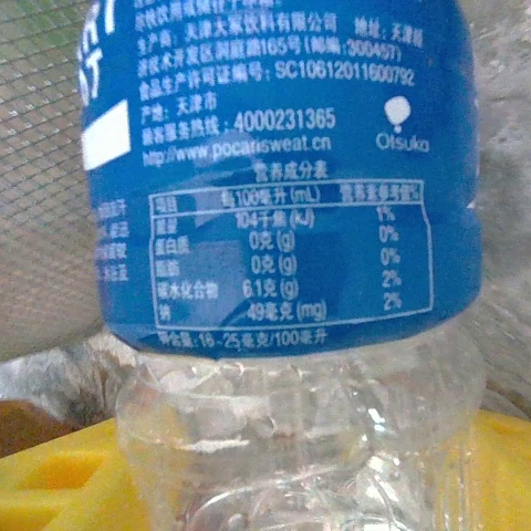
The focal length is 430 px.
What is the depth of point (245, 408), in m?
0.07
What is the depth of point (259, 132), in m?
0.06
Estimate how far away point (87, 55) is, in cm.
6.6
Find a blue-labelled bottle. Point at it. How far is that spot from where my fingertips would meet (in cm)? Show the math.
Where the fingertips would meet: pixel (319, 429), depth ≈ 9.3 cm
Blue-labelled bottle: pixel (280, 148), depth ≈ 5.7 cm
Ahead = object depth - fingertip depth = 5.7 - 9.3 = -3.6 cm
Right of the fingertips ≈ -0.6 cm
Down from the fingertips ≈ -5.1 cm
Total distance = sqrt(ahead^2 + right^2 + down^2) = sqrt((-3.6)^2 + (-0.6)^2 + (-5.1)^2) = 6.3 cm
